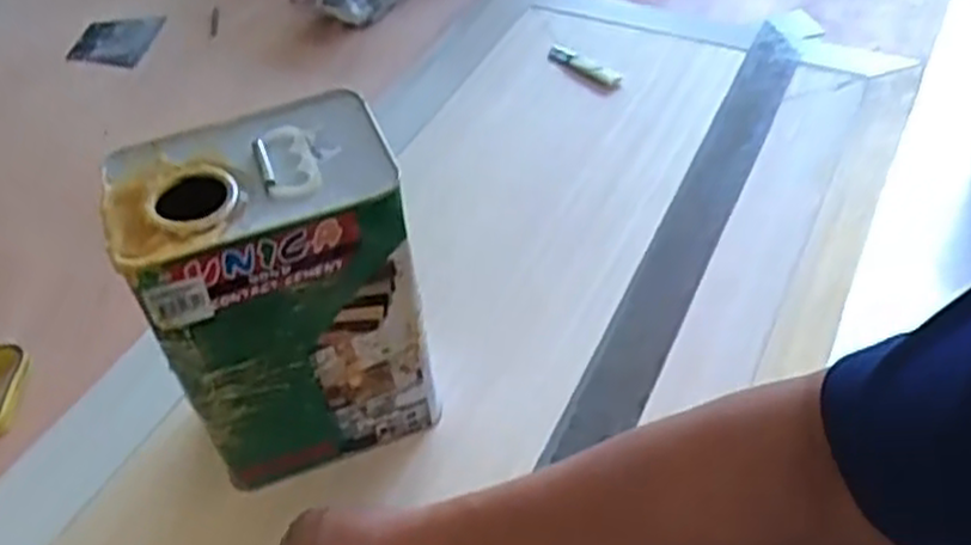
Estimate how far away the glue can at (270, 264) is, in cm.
58.7
